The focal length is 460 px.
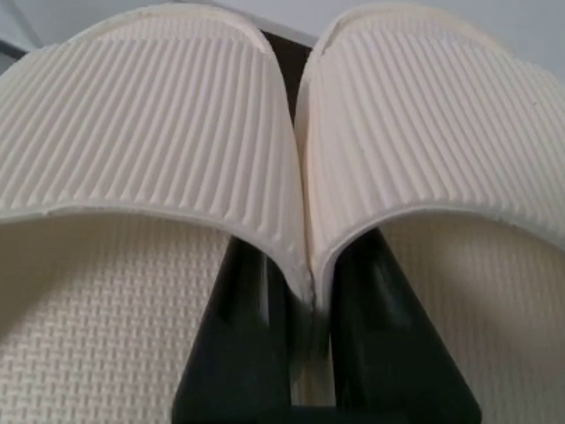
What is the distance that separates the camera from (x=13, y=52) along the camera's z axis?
1383mm

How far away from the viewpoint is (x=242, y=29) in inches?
6.78

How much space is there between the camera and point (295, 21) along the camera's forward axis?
0.340m

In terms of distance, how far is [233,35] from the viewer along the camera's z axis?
16.9 centimetres

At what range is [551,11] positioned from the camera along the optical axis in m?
0.341

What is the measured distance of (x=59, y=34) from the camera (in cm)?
49.0

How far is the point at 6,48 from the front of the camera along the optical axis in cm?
139.4

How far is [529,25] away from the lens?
1.098 ft

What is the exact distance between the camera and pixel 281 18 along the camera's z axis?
34.2 centimetres
